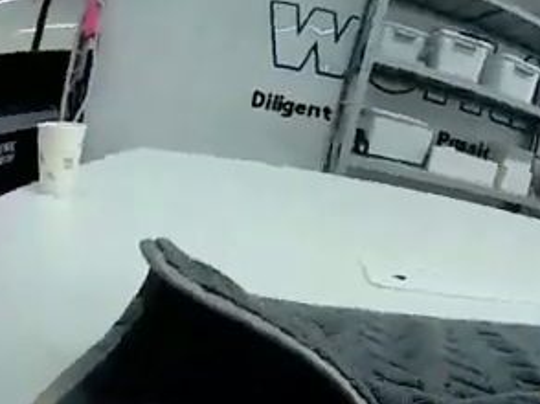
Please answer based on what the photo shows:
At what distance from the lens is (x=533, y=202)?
2.083 meters

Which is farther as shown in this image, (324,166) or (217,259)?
(324,166)

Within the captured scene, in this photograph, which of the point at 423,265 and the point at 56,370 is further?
the point at 423,265

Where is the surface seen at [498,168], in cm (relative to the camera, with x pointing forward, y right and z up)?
(225.6, 148.9, 26.9)

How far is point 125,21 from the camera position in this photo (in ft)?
7.513

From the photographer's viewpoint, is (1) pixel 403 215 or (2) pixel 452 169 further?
(2) pixel 452 169

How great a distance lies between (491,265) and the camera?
0.404 meters

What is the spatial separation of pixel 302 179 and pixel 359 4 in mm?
2121

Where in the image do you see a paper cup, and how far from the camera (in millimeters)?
[59,158], 446 millimeters

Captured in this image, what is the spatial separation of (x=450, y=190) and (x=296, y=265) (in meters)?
2.421

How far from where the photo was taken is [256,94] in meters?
2.515

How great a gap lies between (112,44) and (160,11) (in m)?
0.371

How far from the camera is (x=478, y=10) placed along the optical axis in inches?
77.87

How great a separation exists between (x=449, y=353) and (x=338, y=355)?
0.073 meters

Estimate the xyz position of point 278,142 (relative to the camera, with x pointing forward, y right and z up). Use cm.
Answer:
(257.7, 4.5, 39.5)

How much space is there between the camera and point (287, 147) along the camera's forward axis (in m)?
2.583

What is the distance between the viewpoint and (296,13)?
2.397 m

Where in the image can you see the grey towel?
(517,399)

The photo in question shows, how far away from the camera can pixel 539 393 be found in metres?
0.147

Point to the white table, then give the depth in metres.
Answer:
(259,215), 0.467 metres
